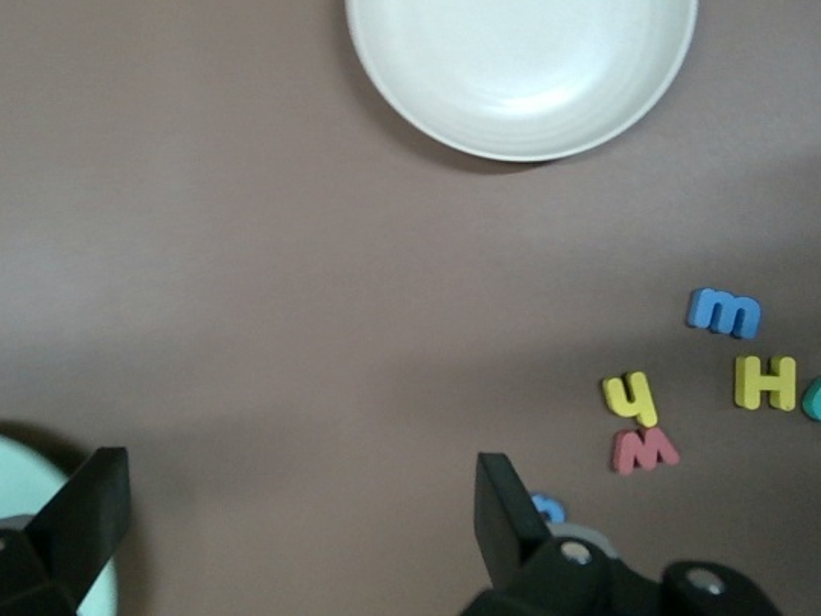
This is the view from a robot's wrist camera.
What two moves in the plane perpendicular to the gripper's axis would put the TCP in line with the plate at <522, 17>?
12.2 centimeters right; 19.3 centimeters up

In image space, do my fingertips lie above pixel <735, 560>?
yes

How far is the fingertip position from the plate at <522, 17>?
31.3 centimeters

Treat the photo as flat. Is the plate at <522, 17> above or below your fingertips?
above

